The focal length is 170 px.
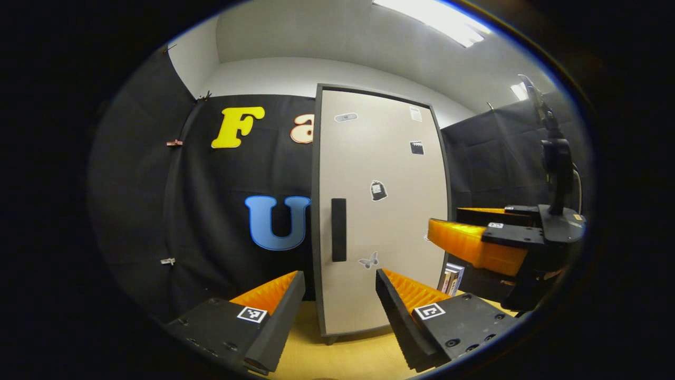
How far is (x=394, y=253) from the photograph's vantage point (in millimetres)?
368

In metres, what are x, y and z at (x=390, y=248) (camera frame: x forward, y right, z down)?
(0.368, 0.131, 0.154)

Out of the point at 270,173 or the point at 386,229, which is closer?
the point at 386,229

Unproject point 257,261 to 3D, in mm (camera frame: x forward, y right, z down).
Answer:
(724, -395, 402)

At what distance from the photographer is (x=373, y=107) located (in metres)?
0.416

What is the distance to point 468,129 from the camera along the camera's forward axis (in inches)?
39.14

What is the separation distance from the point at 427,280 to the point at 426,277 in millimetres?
18

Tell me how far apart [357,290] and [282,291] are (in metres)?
0.317

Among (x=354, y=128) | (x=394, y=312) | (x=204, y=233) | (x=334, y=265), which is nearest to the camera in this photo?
(x=394, y=312)

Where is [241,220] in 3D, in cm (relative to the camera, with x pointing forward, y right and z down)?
(73.8, -46.7, 16.6)

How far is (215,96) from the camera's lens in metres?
0.768

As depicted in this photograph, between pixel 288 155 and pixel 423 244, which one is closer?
pixel 423 244

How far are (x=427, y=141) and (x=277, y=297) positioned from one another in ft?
1.679

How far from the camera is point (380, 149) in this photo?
15.60 inches

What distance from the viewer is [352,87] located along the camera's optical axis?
423mm

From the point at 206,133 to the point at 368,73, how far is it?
1.460 meters

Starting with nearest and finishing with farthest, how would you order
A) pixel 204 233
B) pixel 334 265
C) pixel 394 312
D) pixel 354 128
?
pixel 394 312
pixel 334 265
pixel 354 128
pixel 204 233

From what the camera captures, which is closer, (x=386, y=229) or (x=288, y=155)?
(x=386, y=229)

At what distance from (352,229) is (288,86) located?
116.8cm

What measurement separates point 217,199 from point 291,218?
40.9cm

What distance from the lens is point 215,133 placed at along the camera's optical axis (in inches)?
29.44

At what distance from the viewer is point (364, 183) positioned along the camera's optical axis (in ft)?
1.246

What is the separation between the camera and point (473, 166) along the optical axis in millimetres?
990
